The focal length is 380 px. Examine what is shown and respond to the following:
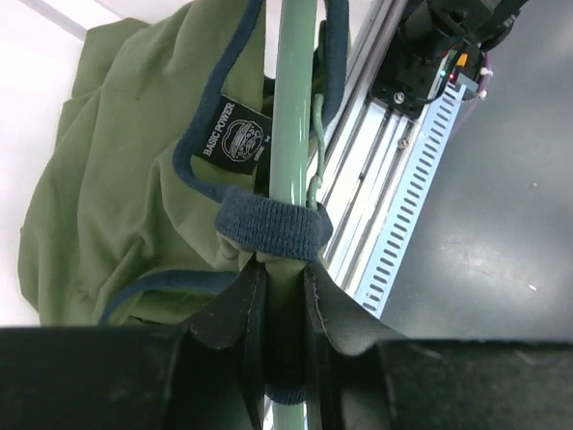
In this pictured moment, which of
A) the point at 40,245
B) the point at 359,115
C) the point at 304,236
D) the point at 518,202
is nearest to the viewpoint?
the point at 304,236

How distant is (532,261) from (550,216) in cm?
6.8

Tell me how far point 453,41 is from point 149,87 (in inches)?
12.70

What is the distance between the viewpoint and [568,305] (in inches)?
19.70

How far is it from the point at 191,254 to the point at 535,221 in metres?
0.45

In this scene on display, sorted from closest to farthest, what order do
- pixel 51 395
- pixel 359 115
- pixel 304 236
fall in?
pixel 51 395
pixel 304 236
pixel 359 115

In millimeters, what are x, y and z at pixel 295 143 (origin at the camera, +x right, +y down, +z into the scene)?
(3, -22, 117)

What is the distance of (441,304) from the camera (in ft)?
1.49

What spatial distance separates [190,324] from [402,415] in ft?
0.19

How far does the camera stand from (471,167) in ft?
1.56

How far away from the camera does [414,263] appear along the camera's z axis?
1.468 feet

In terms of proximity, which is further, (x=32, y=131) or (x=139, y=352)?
(x=32, y=131)

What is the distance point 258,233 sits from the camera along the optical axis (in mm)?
116

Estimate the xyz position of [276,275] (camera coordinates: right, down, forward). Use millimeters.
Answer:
(-3, 18, 116)

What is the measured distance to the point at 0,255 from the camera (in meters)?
0.34

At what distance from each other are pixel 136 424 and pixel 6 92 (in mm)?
427

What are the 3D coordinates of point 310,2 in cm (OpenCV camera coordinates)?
(0.8, -6.8, 12.0)

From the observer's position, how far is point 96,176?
1.040ft

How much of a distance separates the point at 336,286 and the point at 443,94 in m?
0.45

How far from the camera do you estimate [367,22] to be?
46.0 cm

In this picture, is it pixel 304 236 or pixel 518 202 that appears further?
pixel 518 202

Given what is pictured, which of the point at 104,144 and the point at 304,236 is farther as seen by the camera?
the point at 104,144

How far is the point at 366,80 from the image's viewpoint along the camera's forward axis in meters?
0.45
